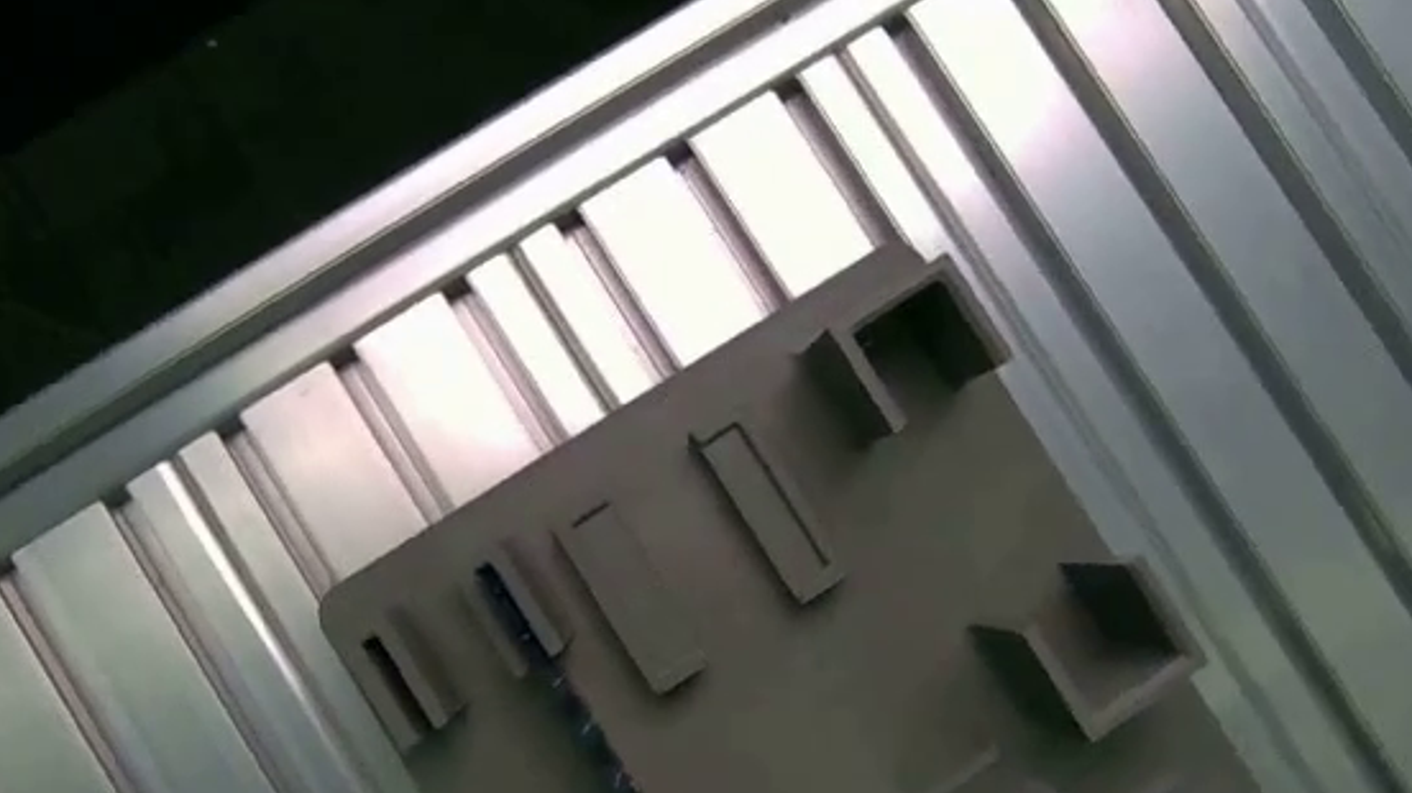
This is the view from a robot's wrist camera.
Would a ruler show the grey moulded holder seen at 1103,645 as wider than 100 millimeters? Return a boolean.
false

How far is the grey moulded holder seen at 1103,645 from me, looking through this camera?
approx. 291 millimeters

